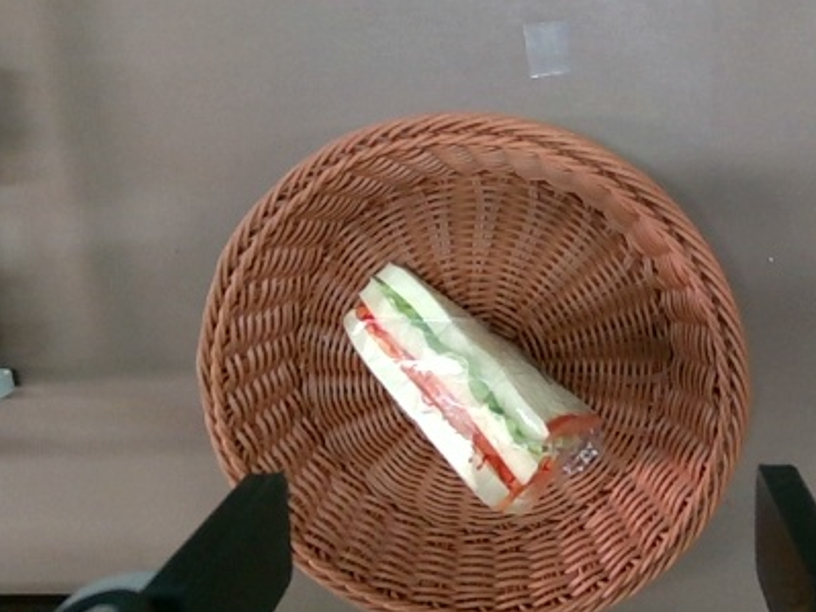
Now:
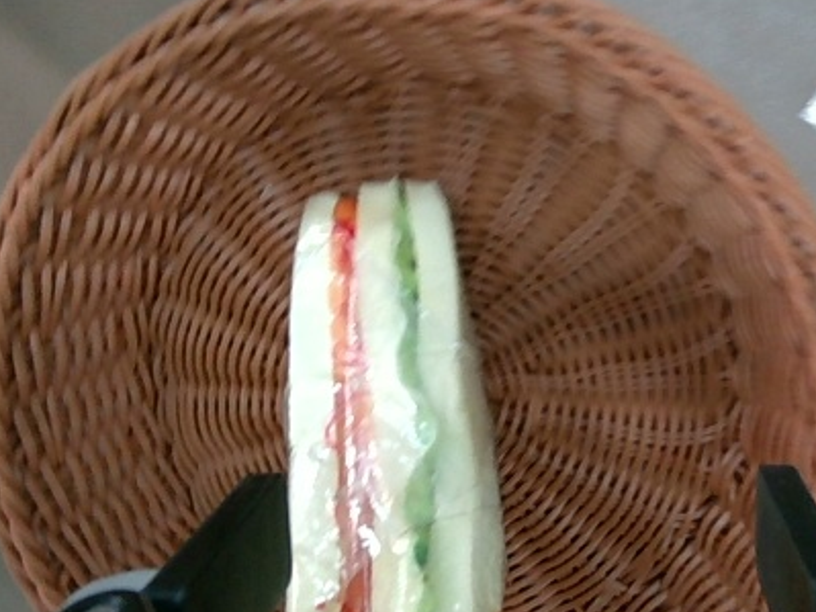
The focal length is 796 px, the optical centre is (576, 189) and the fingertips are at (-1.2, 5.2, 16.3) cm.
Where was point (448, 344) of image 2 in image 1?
[447, 323]
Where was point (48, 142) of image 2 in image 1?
[214, 320]
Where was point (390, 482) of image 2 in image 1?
[462, 393]
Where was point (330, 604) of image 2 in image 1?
[473, 456]
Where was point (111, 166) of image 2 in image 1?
[250, 316]
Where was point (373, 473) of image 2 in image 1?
[452, 397]
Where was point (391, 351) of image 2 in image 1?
[424, 346]
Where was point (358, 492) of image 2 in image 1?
[452, 409]
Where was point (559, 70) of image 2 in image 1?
[462, 152]
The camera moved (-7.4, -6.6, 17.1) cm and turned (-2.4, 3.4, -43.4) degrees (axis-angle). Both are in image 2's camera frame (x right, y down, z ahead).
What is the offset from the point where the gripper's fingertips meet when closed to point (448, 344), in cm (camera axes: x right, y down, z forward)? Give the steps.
In image 1: (447, 323)
Lens distortion: small
With the camera's turn undone = (447, 323) rotated by (2.4, -3.4, 43.4) degrees = (357, 150)
Disparity in y = 150 - 344 = -194 px
Pixels from centre = 150 - 189 = -39 px
Depth = (focal length × move down - pixels from centre × move ahead) / disparity = (796 × (-6.6) - (-39) × 17.1) / (-194) = (-5253.6 - (-666.9)) / (-194) = -4586.7 / (-194) = 23.6 cm
Right of the camera = (x - centre x) × depth / focal length = (448 - 576) × 23.6 / 796 = -3.8 cm
Down from the camera = (y - centre y) × depth / focal length = (344 - 189) × 23.6 / 796 = 4.6 cm
Offset = (right, down, depth) - fingertips = (-3.8, 4.6, 23.6) - (-1.2, 5.2, 16.3) = (-2.6, -0.6, 7.3) cm
Is that point where the fingertips would close? no
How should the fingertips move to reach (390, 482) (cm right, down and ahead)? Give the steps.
In image 1: (462, 393)
Lens distortion: small
With the camera's turn undone = (462, 393) rotated by (2.4, -3.4, 43.4) degrees = (320, 212)
Disparity in y = 212 - 482 = -270 px
Pixels from centre = 212 - 189 = 23 px
Depth = (focal length × move down - pixels from centre × move ahead) / disparity = (796 × (-6.6) - 23 × 17.1) / (-270) = (-5253.6 - 393.3) / (-270) = -5646.9 / (-270) = 20.9 cm
Right of the camera = (x - centre x) × depth / focal length = (390 - 576) × 20.9 / 796 = -4.9 cm
Down from the camera = (y - centre y) × depth / focal length = (482 - 189) × 20.9 / 796 = 7.7 cm
Offset = (right, down, depth) - fingertips = (-4.9, 7.7, 20.9) - (-1.2, 5.2, 16.3) = (-3.7, 2.5, 4.6) cm
Is that point where the fingertips would close? no
